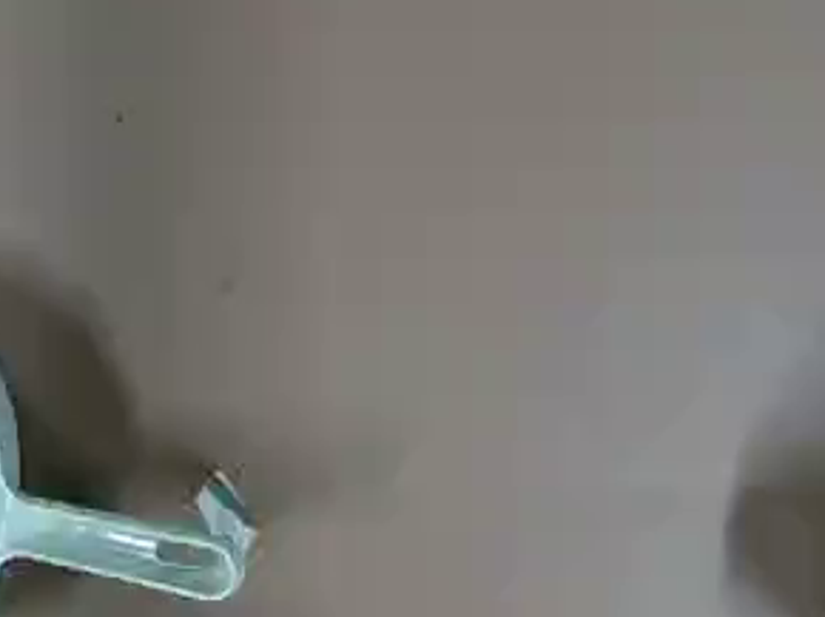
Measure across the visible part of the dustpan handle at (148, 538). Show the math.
Physical span ≈ 12.8 cm
Edge pixels: (4, 538), (251, 538)
Span in pixels = 251 - 4 = 247 px
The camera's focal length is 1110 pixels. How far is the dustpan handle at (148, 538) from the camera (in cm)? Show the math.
Depth = focal length · physical span / span in pixels = 1110 · 12.8 / 247 = 57.5 cm
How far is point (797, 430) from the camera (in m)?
0.59
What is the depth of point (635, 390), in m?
0.59
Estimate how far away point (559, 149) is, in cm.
56.8
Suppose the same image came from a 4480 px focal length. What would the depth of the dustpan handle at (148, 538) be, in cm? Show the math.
Depth = focal length · physical span / span in pixels = 4480 · 12.8 / 247 = 232.2 cm
